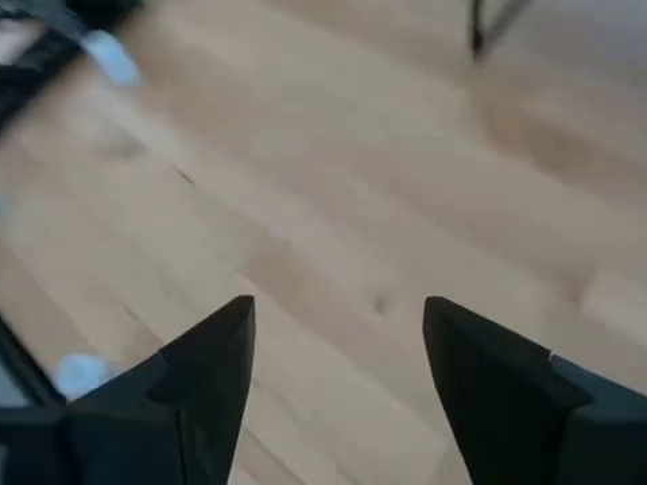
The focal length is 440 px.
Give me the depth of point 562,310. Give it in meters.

0.345 meters

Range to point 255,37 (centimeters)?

53.4 centimeters

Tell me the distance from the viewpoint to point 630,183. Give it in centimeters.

37.5 centimeters

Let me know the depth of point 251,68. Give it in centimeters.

51.3 centimeters

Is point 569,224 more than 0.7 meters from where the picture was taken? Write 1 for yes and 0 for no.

0

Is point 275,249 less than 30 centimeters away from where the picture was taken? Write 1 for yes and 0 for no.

0

